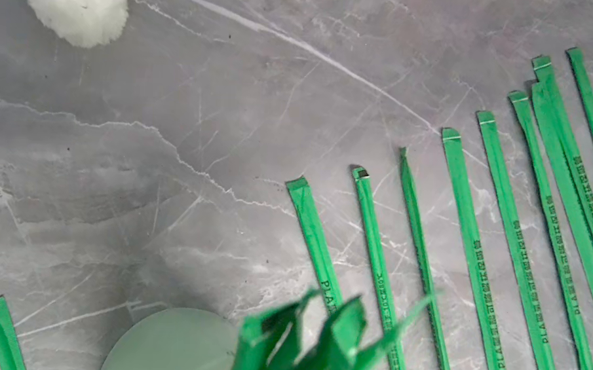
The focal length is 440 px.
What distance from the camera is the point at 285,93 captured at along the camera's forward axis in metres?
0.31

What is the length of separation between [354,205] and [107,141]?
0.17 metres

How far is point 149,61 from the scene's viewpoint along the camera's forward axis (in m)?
0.27

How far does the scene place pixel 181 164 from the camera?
0.27 meters

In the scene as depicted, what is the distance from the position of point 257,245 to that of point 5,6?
0.674ft

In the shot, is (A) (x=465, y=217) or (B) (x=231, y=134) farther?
(A) (x=465, y=217)

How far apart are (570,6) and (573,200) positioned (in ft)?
0.52

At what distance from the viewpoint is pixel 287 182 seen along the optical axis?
301mm

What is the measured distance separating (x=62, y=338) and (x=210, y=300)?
9.0cm

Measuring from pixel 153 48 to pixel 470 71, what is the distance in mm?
246

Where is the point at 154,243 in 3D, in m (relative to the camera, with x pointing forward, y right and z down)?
(0.259, -0.089, 0.034)

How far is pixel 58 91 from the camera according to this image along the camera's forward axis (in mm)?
247

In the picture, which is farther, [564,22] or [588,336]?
[564,22]

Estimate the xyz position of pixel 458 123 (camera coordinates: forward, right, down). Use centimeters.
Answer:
(36.6, 11.8, -4.3)

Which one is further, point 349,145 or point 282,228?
point 349,145

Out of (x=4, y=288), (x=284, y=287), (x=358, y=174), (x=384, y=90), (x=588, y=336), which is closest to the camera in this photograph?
(x=4, y=288)

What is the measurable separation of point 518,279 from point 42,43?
37.2 centimetres

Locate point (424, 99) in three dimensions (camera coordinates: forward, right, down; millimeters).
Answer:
(356, 91, -59)

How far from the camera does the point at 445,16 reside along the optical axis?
0.38 meters

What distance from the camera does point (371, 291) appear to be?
0.32m

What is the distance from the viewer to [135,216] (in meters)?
0.26

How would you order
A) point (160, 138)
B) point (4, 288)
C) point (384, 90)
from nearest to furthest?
point (4, 288) → point (160, 138) → point (384, 90)

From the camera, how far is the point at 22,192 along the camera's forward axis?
0.23 metres
